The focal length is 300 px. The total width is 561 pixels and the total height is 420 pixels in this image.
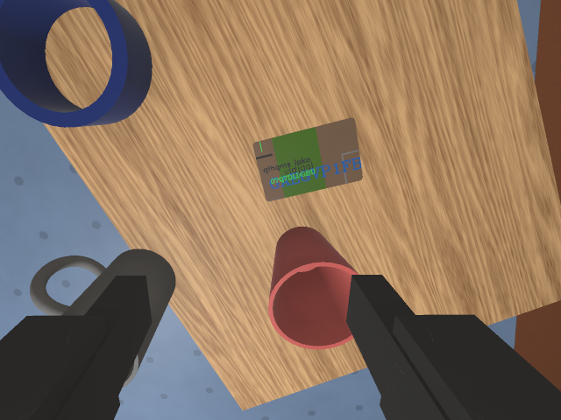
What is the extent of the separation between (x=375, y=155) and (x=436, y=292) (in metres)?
0.15

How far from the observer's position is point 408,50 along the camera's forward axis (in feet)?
0.79

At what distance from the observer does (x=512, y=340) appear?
0.34 metres

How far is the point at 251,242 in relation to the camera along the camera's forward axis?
281mm

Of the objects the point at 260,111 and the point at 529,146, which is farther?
the point at 529,146

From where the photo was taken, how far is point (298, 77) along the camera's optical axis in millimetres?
239

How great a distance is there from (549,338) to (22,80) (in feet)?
6.65

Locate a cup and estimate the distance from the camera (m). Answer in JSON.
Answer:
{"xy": [309, 291], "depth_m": 0.265}

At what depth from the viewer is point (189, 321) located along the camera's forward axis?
30.4 centimetres

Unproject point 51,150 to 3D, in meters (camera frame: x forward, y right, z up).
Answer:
(0.239, -0.202, 0.052)

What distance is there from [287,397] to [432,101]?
33.6 centimetres

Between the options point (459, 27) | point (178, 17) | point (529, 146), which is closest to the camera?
point (178, 17)

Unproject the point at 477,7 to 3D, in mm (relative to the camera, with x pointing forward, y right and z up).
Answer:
(236, 140, 147)

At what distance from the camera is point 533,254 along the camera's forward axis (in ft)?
1.01

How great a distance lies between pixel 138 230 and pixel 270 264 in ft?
0.43

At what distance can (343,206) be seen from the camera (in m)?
0.28

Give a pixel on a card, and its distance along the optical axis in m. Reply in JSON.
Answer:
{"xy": [308, 159], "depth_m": 0.260}

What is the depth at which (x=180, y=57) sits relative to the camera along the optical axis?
0.23 m
